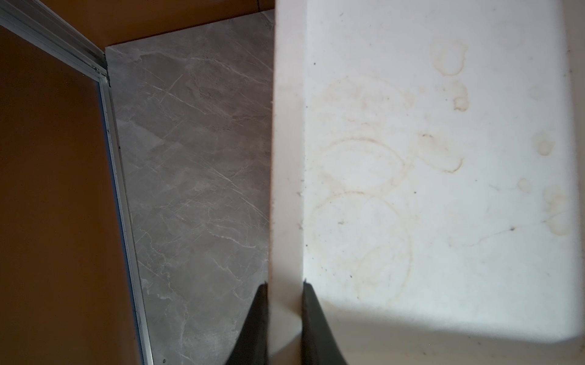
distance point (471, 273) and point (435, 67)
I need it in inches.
4.6 inches
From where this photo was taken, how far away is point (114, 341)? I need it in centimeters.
33.4 centimeters
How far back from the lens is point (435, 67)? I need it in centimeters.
12.5 centimeters
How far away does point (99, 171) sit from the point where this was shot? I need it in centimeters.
36.8 centimeters
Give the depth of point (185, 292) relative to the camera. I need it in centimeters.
34.8 centimeters
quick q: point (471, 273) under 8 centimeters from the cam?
nope
